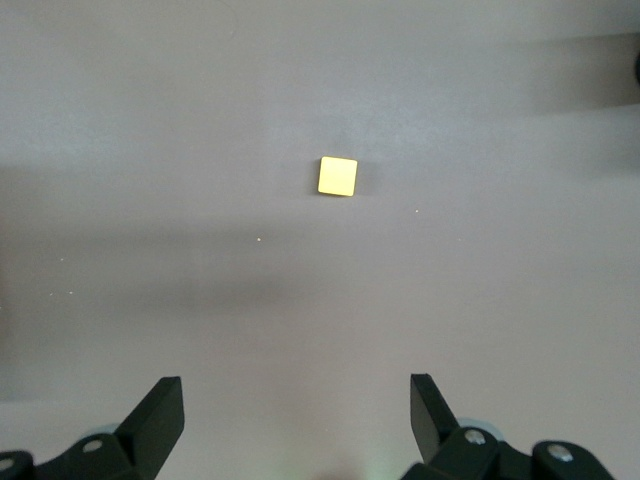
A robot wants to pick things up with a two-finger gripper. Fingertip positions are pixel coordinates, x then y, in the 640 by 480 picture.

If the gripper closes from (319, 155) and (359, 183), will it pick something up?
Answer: Yes

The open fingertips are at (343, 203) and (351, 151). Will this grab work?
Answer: Yes

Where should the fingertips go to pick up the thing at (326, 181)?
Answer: [[313, 173], [360, 179]]

